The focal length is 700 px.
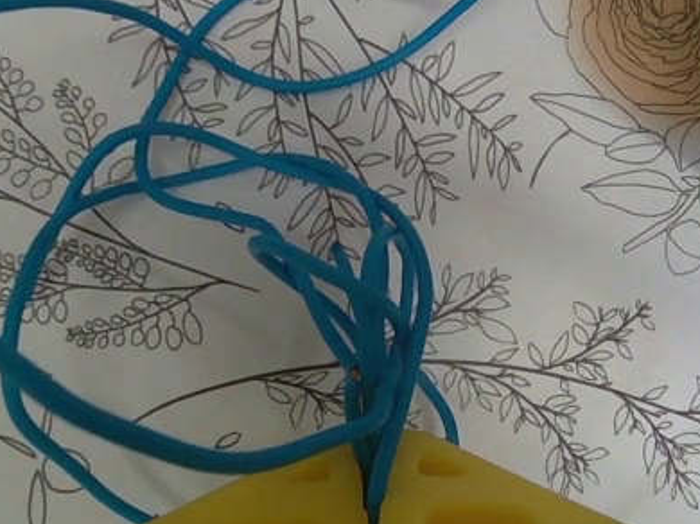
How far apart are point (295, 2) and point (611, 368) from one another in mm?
79

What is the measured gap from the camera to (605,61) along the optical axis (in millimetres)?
115

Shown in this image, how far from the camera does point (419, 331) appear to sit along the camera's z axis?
97 mm

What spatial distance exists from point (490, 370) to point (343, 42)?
5.8cm

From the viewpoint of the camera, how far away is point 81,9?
0.334 ft

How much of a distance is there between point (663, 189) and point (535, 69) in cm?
3.0

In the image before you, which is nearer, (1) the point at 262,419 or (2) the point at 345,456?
(2) the point at 345,456

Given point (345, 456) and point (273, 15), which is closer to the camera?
point (345, 456)

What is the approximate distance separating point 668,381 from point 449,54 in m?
0.07

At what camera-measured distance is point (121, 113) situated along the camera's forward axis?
0.10 meters

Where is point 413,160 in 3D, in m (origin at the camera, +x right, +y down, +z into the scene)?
(0.010, -0.016, 0.111)

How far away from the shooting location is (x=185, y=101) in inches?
4.13

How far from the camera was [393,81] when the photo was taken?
110 mm

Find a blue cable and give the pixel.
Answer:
(388, 325)

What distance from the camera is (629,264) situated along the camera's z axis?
0.12m

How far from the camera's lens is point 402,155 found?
110mm

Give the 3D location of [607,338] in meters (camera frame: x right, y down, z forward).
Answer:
(0.043, 0.013, 0.117)
